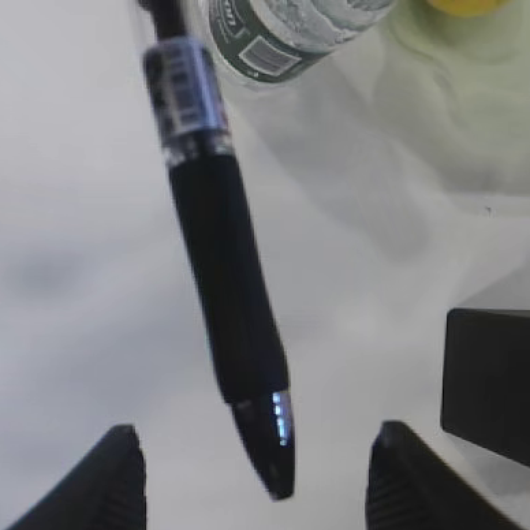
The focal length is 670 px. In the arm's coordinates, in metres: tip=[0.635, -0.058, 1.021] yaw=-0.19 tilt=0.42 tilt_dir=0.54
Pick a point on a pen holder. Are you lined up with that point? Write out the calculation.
Pen holder: pixel (526, 374)
Spot straight below the gripper: (99, 288)
Offset right in the picture ≈ 0.199 m
Offset up in the picture ≈ -0.043 m
Picture right, in the arm's axes = (cos(yaw), sin(yaw)) = (cos(-0.19), sin(-0.19)) = (0.982, -0.189)
Picture up, in the arm's axes = (-sin(yaw), cos(yaw)) = (0.189, 0.982)
Move = offset right × picture right + offset up × picture up = 0.199 × (0.982, -0.189) + (-0.043) × (0.189, 0.982) = (0.187, -0.080) m
Goal = tip + move = (0.635, -0.058) + (0.187, -0.080) = (0.822, -0.138) m
Distance to move = √(0.187² + (-0.080)²) = 0.203 m
Lined up (within 0.02 m)? 0.203 ≥ 0.02, so no
